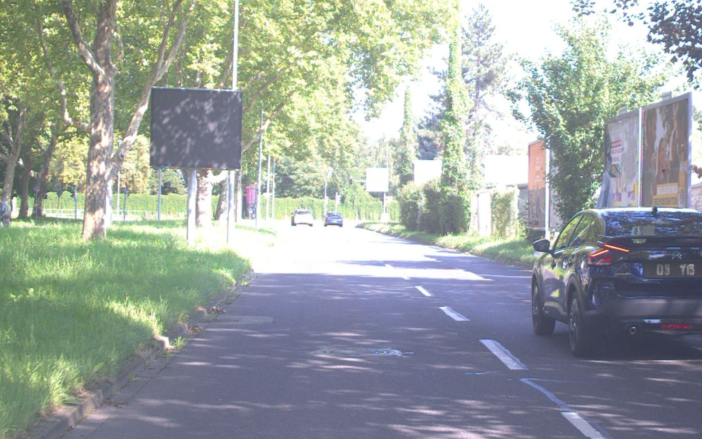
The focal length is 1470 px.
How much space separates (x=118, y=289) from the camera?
17597mm

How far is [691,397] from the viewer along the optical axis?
11.7 metres

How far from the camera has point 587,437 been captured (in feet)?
31.3

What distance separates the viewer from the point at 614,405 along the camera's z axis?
36.5 feet

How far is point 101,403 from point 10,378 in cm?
149

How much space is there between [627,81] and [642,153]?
3.16 metres

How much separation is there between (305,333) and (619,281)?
4782 mm

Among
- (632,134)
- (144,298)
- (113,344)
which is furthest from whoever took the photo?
(632,134)

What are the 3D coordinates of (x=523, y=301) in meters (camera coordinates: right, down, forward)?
(2.81, 1.32, 23.90)

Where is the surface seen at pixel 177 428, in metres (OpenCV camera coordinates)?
(-1.17, 1.40, 9.92)

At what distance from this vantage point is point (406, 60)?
5826 cm

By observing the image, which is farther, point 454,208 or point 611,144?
point 454,208

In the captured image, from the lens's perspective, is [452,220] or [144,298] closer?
[144,298]

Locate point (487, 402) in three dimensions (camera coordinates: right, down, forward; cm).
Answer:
(105, 140, 1129)

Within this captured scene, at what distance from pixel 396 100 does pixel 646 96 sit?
80.6 feet

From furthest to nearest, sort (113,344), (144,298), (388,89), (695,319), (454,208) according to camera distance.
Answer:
(454,208), (388,89), (144,298), (695,319), (113,344)

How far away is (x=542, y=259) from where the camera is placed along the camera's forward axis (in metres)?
39.0

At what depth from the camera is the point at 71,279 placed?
1896cm

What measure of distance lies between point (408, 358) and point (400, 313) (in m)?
5.96

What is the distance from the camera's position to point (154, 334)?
1444 centimetres

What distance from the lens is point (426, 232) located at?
256ft

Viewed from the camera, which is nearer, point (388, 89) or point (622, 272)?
point (622, 272)

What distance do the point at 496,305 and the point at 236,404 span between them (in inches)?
478
